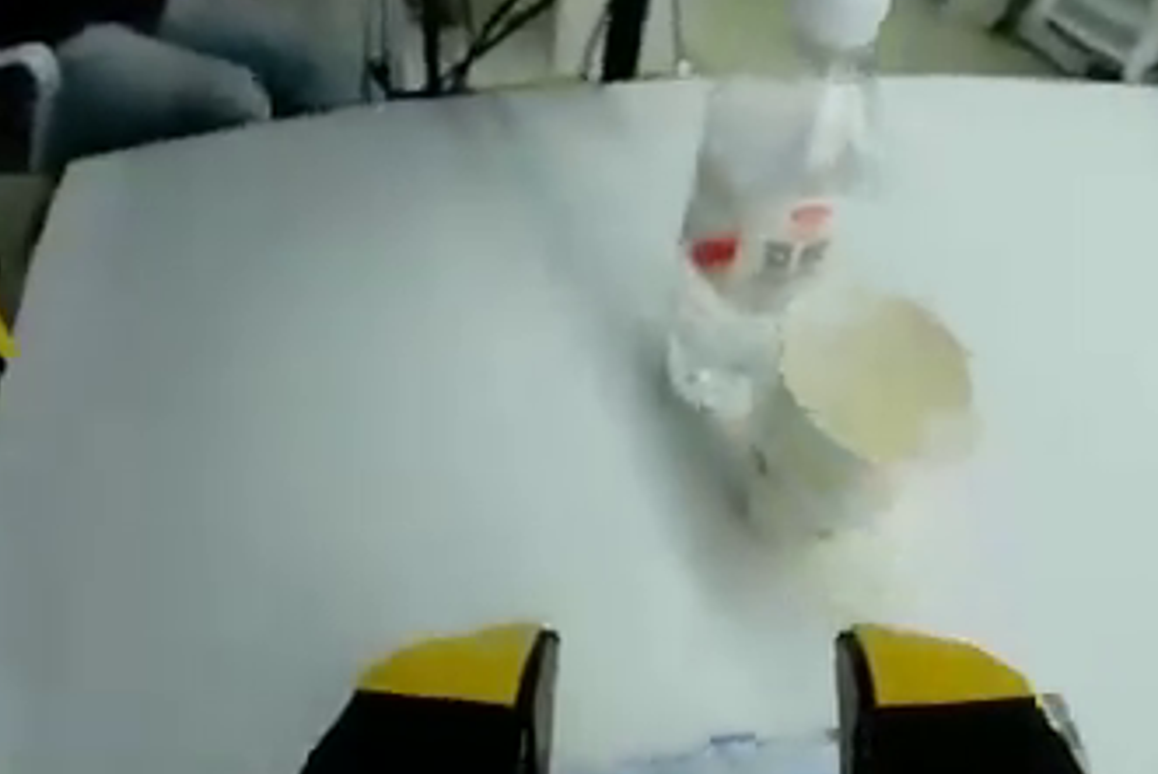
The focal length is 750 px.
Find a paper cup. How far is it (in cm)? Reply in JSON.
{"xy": [865, 404], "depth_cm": 21.5}
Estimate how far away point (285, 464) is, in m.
0.249
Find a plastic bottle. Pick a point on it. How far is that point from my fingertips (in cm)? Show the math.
Where the fingertips would meet: at (740, 585), depth ≈ 12.8 cm
Plastic bottle: at (788, 148), depth ≈ 22.6 cm
Ahead = object depth − fingertip depth = 22.6 − 12.8 = 9.8 cm
Right of the fingertips ≈ 2.3 cm
Down from the fingertips ≈ -9.6 cm
Straight-line distance = √(ahead² + right² + down²) = √(9.8² + 2.3² + (-9.6)²) = 13.9 cm
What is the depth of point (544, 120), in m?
0.458
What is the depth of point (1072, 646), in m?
0.242
